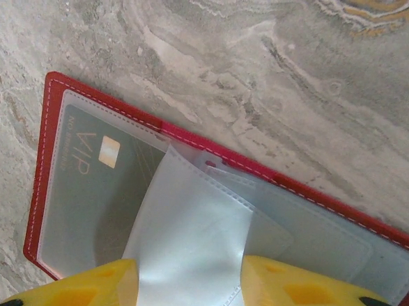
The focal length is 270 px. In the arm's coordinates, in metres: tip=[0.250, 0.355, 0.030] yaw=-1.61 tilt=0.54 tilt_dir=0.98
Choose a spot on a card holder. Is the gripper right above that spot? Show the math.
Card holder: pixel (36, 209)
Spot straight below the gripper: (200, 258)
Gap right in the image ≈ -0.095 m
Gap up in the image ≈ 0.006 m
Image right, in the arm's axes = (cos(yaw), sin(yaw)) = (cos(-1.61), sin(-1.61)) = (-0.039, -0.999)
Image up, in the arm's axes = (-sin(yaw), cos(yaw)) = (0.999, -0.039)
Move = gap right * image right + gap up * image up = -0.095 * (-0.039, -0.999) + 0.006 * (0.999, -0.039) = (0.010, 0.095) m
Goal = tip + move = (0.250, 0.355) + (0.010, 0.095) = (0.260, 0.450) m
Length of the move = sqrt(0.010^2 + 0.095^2) = 0.096 m
Lined up (within 0.02 m)? 0.096 >= 0.02, so no
